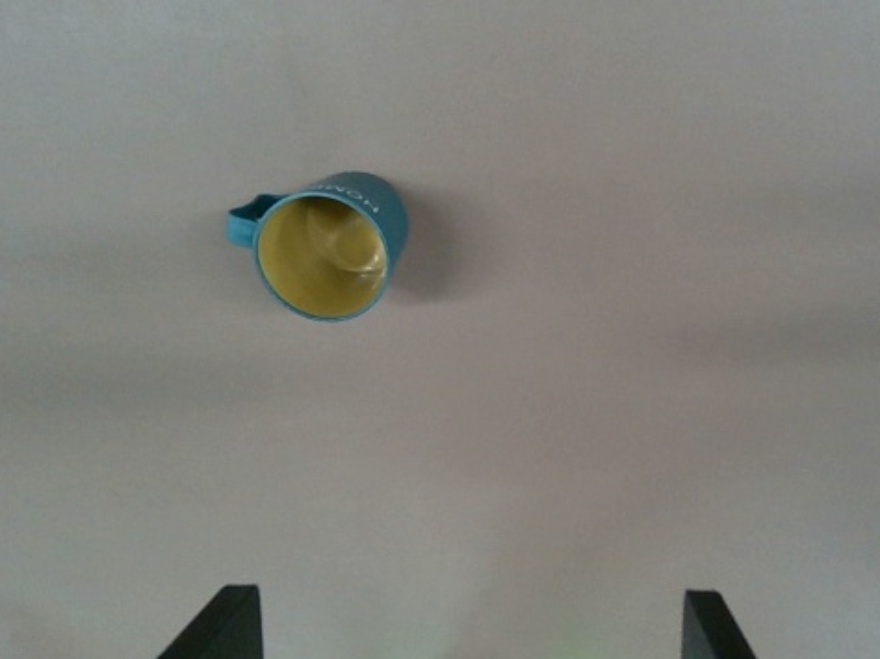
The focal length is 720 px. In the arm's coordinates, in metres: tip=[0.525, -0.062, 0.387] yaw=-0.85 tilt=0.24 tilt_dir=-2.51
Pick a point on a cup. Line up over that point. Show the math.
Cup: pixel (325, 240)
Spot straight below the gripper: (516, 239)
Gap right in the picture: about -0.140 m
Gap up in the picture: about 0.001 m
Picture right, in the arm's axes = (cos(yaw), sin(yaw)) = (cos(-0.85), sin(-0.85)) = (0.660, -0.751)
Picture up, in the arm's axes = (-sin(yaw), cos(yaw)) = (0.751, 0.660)
Move = gap right * picture right + gap up * picture up = -0.140 * (0.660, -0.751) + 0.001 * (0.751, 0.660) = (-0.092, 0.106) m
Target = tip + move = (0.525, -0.062) + (-0.092, 0.106) = (0.433, 0.044) m
Length of the move = sqrt((-0.092)^2 + 0.106^2) = 0.140 m
Lined up before moving (within 0.02 m)? 0.140 >= 0.02, so no
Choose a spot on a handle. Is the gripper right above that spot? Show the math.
Handle: pixel (244, 219)
Spot straight below the gripper: (516, 239)
Gap right in the picture: about -0.166 m
Gap up in the picture: about 0.031 m
Picture right, in the arm's axes = (cos(yaw), sin(yaw)) = (cos(-0.85), sin(-0.85)) = (0.660, -0.751)
Picture up, in the arm's axes = (-sin(yaw), cos(yaw)) = (0.751, 0.660)
Move = gap right * picture right + gap up * picture up = -0.166 * (0.660, -0.751) + 0.031 * (0.751, 0.660) = (-0.086, 0.145) m
Target = tip + move = (0.525, -0.062) + (-0.086, 0.145) = (0.439, 0.083) m
Length of the move = sqrt((-0.086)^2 + 0.145^2) = 0.169 m
Lined up (within 0.02 m)? 0.169 >= 0.02, so no
